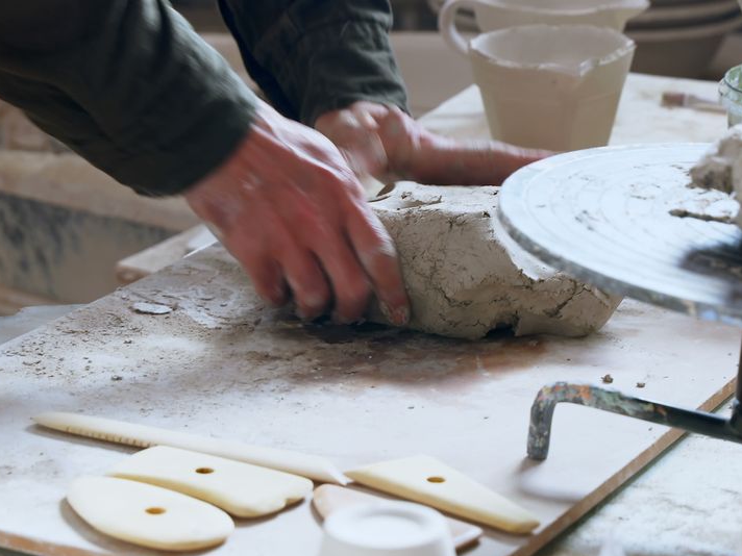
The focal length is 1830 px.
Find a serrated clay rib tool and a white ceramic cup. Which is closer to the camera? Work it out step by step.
Serrated clay rib tool: at (193, 444), depth ≈ 103.9 cm
White ceramic cup: at (551, 83), depth ≈ 142.7 cm
Depths: 103.9 < 142.7
Answer: serrated clay rib tool
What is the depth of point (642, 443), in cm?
104.9
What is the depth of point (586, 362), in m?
1.153
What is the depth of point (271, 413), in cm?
108.7
